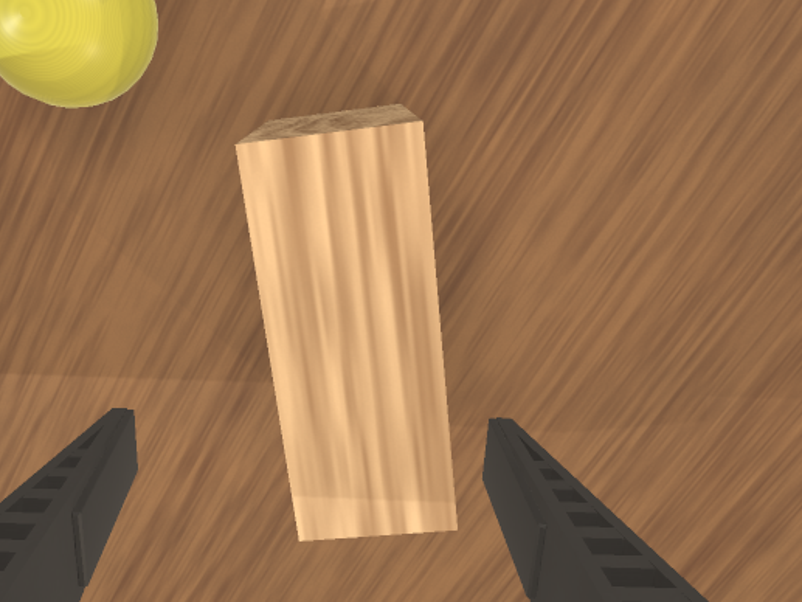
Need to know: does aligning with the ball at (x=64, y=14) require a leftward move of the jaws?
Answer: Yes.
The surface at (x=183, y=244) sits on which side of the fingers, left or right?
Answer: left
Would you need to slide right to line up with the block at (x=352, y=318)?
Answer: Yes.
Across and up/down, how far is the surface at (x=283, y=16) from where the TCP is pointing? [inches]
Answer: left 0.5 / up 3.6
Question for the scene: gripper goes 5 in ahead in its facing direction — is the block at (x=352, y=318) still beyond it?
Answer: No.
